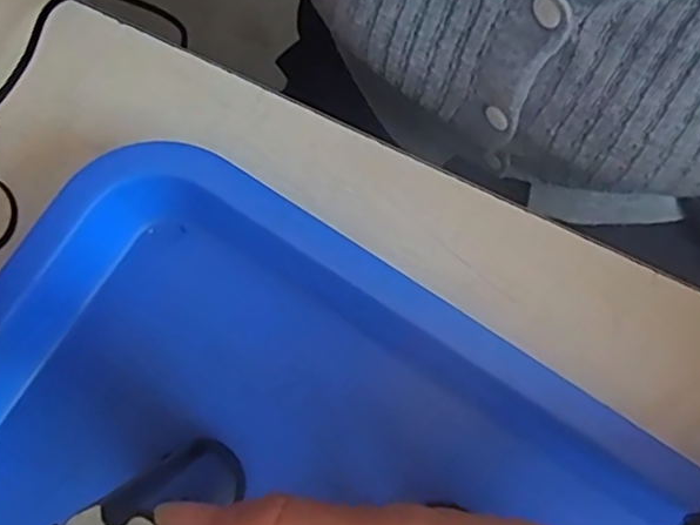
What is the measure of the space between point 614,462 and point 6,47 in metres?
0.308

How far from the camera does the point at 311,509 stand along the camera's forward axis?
0.478 feet

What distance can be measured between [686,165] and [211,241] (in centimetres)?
18.6

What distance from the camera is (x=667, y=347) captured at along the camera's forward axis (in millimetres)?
294

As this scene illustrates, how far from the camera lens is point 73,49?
301 mm

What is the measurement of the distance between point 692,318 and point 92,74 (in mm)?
278

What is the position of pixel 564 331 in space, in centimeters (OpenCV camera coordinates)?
(8.9, 2.9, 29.4)

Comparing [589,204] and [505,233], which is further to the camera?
[589,204]

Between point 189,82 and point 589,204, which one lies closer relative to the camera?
point 189,82

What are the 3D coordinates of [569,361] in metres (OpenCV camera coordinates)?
(0.090, 0.041, 0.292)

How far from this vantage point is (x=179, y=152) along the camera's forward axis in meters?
0.269

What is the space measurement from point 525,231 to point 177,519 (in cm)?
19.6

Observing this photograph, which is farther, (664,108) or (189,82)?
(189,82)

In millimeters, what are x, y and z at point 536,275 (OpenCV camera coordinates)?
(78, 5, 297)

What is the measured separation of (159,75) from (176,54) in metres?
0.012

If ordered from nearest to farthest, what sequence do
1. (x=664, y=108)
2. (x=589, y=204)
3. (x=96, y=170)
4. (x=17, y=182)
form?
(x=664, y=108)
(x=96, y=170)
(x=17, y=182)
(x=589, y=204)

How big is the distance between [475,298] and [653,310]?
7.4cm

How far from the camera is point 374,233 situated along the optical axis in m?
0.297

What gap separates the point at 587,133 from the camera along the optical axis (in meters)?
0.267

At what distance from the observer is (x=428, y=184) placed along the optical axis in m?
0.301

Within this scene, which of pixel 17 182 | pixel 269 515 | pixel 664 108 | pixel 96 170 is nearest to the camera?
pixel 269 515

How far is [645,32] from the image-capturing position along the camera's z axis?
220 millimetres

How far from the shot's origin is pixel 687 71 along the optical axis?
0.223 metres
